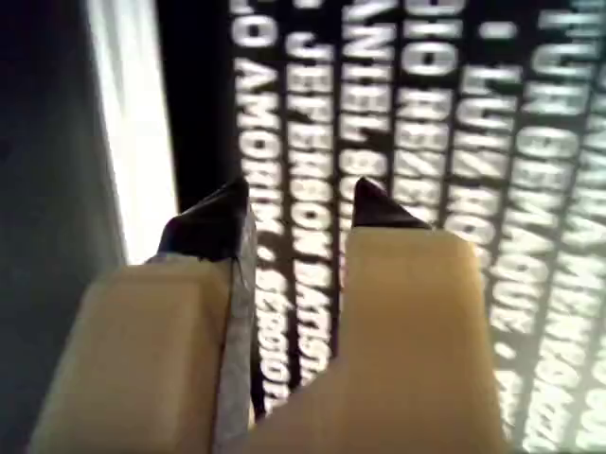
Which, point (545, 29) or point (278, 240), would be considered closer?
point (545, 29)

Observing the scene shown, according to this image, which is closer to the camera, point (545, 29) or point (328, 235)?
point (545, 29)

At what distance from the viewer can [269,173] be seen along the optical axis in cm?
42.9

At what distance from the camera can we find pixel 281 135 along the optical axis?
0.41 meters

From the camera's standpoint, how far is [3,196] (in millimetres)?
287

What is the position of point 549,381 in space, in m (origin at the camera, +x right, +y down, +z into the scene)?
(0.210, 0.119, 0.418)

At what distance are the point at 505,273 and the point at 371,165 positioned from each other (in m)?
0.14

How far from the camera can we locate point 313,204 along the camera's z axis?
0.43 meters

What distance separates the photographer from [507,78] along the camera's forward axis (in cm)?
33.4

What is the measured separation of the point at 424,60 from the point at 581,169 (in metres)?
0.14

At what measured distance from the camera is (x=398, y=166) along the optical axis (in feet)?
1.27

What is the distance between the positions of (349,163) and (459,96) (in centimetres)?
9.9

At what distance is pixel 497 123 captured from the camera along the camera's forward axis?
348 millimetres

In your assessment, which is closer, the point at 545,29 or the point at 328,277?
the point at 545,29

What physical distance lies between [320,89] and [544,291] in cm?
24.1

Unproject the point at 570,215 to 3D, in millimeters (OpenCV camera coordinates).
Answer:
(194, -22, 356)

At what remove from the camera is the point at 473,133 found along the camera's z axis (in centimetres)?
35.7

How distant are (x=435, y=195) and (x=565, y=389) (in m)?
0.21

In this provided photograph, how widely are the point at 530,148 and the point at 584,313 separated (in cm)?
14.2

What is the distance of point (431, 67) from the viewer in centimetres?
34.8

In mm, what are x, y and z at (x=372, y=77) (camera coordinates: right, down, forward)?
(49, -127, 365)
